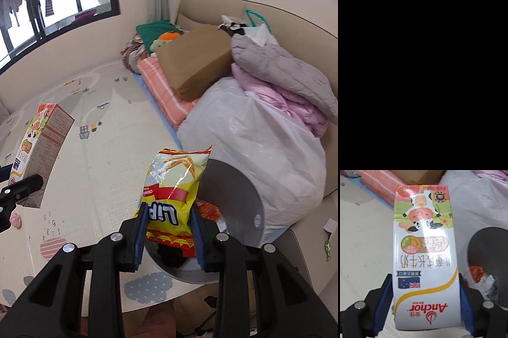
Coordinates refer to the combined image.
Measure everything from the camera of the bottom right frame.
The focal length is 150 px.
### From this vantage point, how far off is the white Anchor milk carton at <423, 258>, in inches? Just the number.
4.0

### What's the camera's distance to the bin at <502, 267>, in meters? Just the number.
0.444

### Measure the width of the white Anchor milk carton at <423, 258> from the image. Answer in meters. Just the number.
0.046

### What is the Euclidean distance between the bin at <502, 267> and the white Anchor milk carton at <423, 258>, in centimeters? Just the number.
44.2

